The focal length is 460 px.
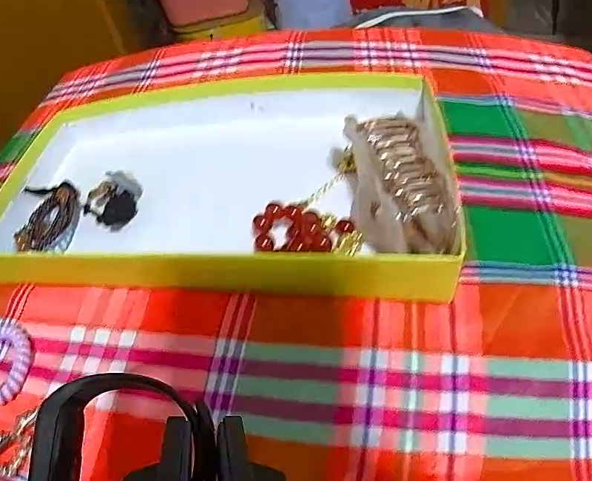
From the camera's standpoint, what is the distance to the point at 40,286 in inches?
9.46

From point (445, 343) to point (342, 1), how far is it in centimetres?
100.3

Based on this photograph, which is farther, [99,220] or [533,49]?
[533,49]

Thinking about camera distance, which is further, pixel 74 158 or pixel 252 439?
pixel 74 158

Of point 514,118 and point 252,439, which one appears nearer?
point 252,439

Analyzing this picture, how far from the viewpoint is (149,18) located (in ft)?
2.739

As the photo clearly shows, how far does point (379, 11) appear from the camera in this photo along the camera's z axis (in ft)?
3.000

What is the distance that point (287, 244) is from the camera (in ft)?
0.711

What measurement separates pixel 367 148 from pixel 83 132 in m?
0.238

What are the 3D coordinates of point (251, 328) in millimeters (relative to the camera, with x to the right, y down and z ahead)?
(-20, 41, 206)

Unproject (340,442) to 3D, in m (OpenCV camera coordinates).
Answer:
(0.020, 0.079, 0.168)

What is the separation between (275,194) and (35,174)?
7.16 inches

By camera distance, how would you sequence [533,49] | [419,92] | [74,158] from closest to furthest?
[419,92], [74,158], [533,49]

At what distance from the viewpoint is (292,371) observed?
190mm

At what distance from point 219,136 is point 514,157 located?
0.198 metres

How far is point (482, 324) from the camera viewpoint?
0.195 metres

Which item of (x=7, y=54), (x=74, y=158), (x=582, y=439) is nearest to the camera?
(x=582, y=439)

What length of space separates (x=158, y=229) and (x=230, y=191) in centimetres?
4.8

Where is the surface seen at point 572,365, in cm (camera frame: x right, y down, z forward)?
(13.0, 4.9, 17.6)

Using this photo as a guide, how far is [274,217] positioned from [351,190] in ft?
0.195

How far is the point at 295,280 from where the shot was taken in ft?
0.676

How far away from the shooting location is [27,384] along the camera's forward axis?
0.645 ft

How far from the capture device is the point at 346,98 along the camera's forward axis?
0.969 ft
